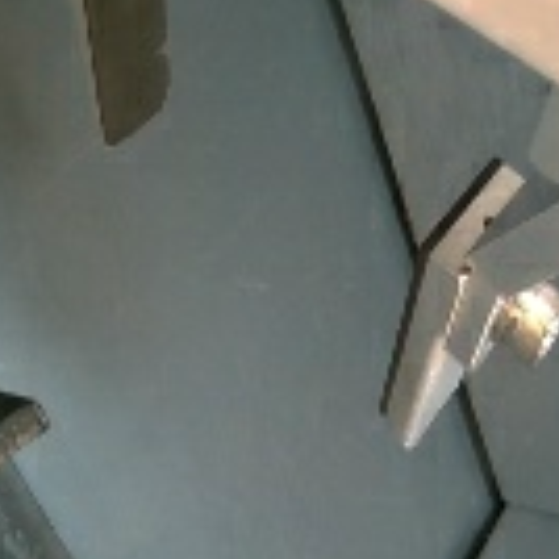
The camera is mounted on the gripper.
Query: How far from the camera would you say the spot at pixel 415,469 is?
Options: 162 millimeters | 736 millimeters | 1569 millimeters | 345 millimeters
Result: 345 millimeters
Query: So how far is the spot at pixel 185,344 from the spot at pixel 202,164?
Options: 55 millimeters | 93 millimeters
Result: 55 millimeters
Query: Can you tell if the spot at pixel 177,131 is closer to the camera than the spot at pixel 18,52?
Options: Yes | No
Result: No
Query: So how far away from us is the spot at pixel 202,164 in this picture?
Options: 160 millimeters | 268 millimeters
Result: 268 millimeters
